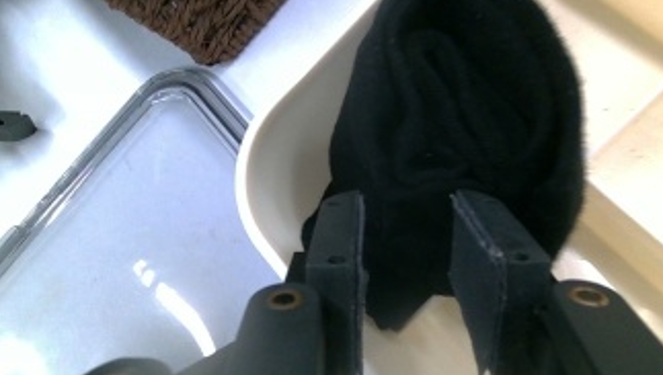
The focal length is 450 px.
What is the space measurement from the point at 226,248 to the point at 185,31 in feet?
0.300

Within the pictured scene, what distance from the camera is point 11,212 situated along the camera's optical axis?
253 mm

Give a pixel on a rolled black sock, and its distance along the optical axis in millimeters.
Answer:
(458, 109), 101 millimeters

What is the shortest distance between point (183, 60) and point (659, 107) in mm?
202

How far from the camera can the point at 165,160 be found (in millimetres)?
218

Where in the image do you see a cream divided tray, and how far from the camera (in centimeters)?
(274, 183), 11.8 centimeters

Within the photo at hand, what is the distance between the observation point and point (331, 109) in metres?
0.121

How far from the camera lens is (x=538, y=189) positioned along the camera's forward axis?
0.294 ft

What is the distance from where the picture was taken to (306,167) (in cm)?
12.8

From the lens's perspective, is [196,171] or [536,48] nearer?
[536,48]

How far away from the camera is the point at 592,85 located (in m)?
0.152

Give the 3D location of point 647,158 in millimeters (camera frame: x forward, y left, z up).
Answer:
(141, -106, 10)

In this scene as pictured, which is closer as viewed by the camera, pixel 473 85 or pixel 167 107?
pixel 473 85

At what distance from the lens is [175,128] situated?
219 mm

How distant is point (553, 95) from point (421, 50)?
31mm

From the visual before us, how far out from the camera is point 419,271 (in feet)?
0.313

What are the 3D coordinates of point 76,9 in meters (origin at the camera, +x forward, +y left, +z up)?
(0.259, 0.139, 0.098)

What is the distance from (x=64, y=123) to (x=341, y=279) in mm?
234

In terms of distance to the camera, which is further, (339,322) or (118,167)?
(118,167)

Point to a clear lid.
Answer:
[109, 253]
